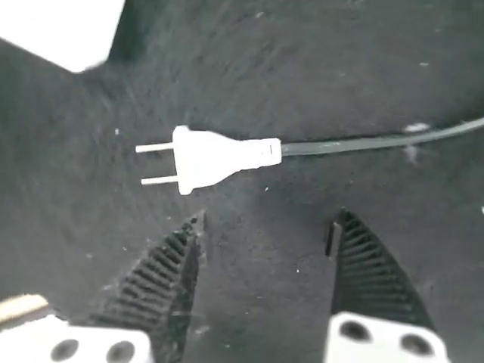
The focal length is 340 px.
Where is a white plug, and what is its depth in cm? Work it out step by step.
Pixel: (209, 156)
Endpoints: (200, 130), (217, 181)
Size in the image = sqrt((217 - 200)^2 + (181 - 130)^2) = 54 px
Physical size ≈ 2.2 cm
Depth = focal length * physical size / size in the image = 340 * 2.2 / 54 = 13.9 cm
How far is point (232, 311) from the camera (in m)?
0.175
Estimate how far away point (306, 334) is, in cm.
18.2
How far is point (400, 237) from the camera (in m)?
0.153
